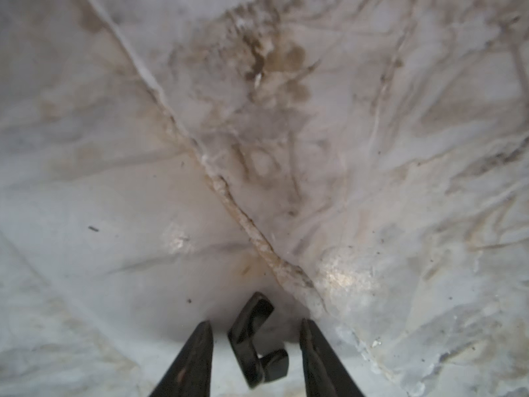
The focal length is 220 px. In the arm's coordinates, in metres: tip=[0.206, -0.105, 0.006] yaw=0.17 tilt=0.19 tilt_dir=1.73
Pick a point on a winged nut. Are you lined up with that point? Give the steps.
Winged nut: at (247, 346)
Going straight down, the gripper lands at: (256, 338)
Gap right in the picture ≈ -0.004 m
Gap up in the picture ≈ 0.001 m
Picture right, in the arm's axes = (cos(yaw), sin(yaw)) = (cos(0.17), sin(0.17)) = (0.986, 0.169)
Picture up, in the arm's axes = (-sin(yaw), cos(yaw)) = (-0.169, 0.986)
Move = gap right × picture right + gap up × picture up = -0.004 × (0.986, 0.169) + 0.001 × (-0.169, 0.986) = (-0.004, 0.000) m
Goal = tip + move = (0.206, -0.105) + (-0.004, 0.000) = (0.202, -0.105) m
Length of the move = √((-0.004)² + 0.000²) = 0.004 m
Lined up (within 0.02 m)? 0.004 < 0.02, so yes
